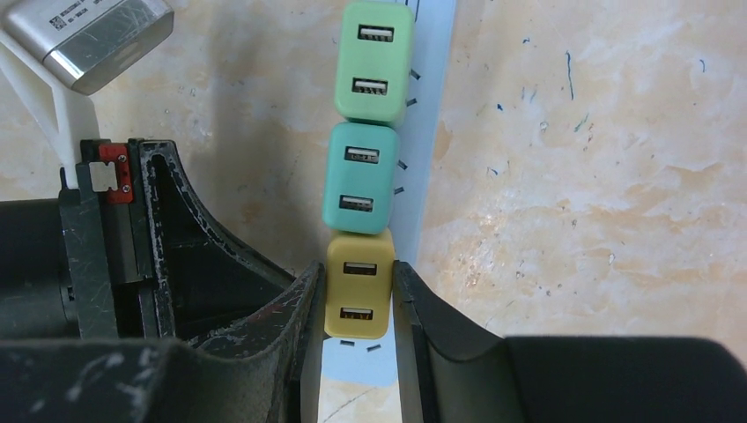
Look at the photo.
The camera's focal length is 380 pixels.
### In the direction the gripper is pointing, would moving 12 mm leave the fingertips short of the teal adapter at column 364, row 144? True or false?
true

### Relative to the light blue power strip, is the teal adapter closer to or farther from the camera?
closer

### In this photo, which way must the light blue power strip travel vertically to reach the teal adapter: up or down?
up

